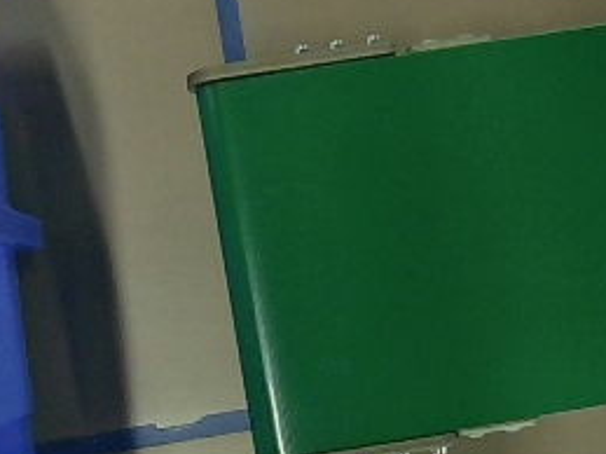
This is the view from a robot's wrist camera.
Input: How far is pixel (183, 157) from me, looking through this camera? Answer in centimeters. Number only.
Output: 49.8
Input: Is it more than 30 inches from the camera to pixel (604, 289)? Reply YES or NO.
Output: NO.
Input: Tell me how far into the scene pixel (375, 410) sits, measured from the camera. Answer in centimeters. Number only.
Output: 42.0
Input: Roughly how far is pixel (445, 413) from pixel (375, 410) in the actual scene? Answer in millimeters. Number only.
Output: 28
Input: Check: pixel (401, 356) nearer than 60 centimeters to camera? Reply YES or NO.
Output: YES.
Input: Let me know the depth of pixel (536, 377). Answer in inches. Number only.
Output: 16.6
